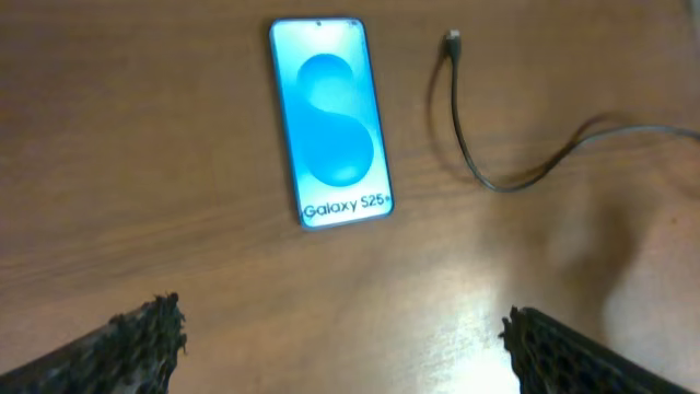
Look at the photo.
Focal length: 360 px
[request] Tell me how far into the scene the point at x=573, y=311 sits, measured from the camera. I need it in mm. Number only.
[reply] 340
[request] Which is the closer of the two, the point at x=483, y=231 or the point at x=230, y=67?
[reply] point at x=230, y=67
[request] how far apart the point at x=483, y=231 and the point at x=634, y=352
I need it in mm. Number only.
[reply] 224
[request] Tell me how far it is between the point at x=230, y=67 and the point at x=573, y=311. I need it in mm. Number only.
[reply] 375
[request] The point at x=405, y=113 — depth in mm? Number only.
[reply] 297
